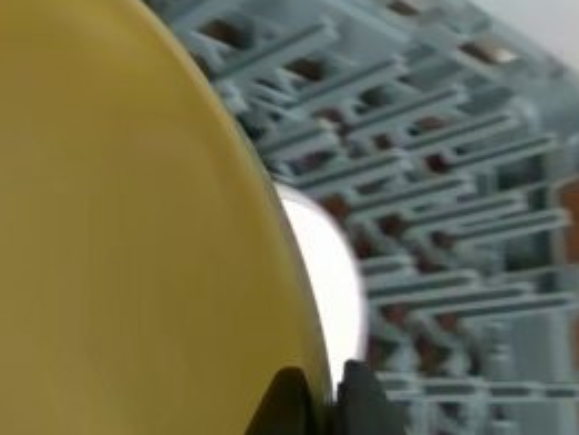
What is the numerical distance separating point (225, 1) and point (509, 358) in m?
0.312

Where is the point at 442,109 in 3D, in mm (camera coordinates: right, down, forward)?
(106, -75, 492)

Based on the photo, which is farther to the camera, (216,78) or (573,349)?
(573,349)

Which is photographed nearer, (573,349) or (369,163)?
(369,163)

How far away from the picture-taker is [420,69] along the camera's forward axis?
1.511 feet

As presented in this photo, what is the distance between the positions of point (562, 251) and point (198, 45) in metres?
0.288

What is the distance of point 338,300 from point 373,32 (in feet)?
0.630

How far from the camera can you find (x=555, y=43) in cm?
58.5

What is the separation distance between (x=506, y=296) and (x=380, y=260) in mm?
127

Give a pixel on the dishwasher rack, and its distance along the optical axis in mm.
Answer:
(495,189), 530 mm

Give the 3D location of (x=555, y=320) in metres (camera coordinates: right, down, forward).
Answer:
(0.180, 0.069, 0.487)

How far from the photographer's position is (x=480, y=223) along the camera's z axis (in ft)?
1.618

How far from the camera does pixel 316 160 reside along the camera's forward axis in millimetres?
412

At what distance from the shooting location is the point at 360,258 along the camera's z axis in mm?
432

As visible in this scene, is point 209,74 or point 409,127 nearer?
point 209,74

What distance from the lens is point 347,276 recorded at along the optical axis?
0.303 m

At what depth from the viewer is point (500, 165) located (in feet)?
1.728

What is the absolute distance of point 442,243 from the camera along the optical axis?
18.87 inches
